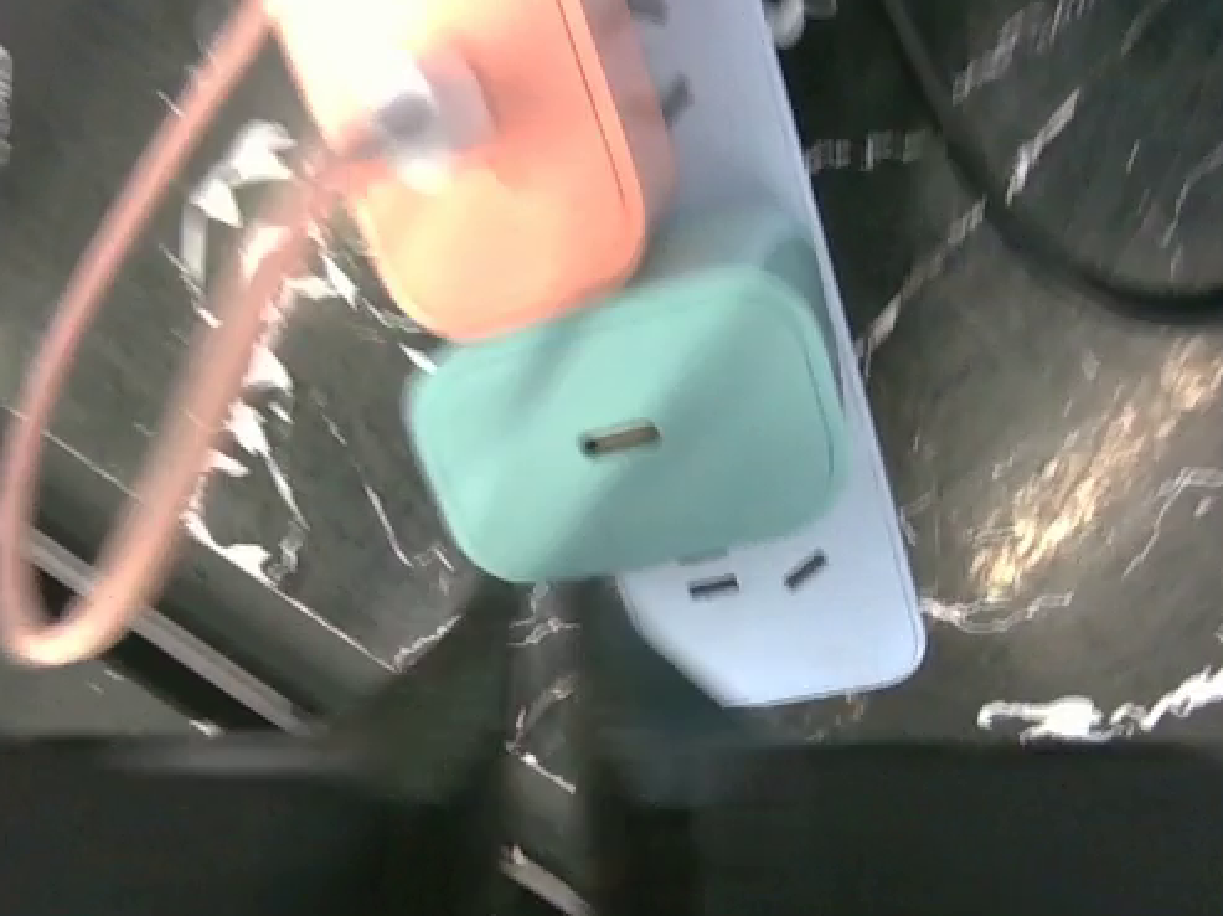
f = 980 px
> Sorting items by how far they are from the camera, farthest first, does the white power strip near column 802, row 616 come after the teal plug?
no
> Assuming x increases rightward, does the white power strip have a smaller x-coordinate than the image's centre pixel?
no
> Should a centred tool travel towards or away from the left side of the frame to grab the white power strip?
away from
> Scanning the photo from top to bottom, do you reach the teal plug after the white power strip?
no
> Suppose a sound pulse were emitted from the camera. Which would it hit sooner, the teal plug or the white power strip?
the teal plug
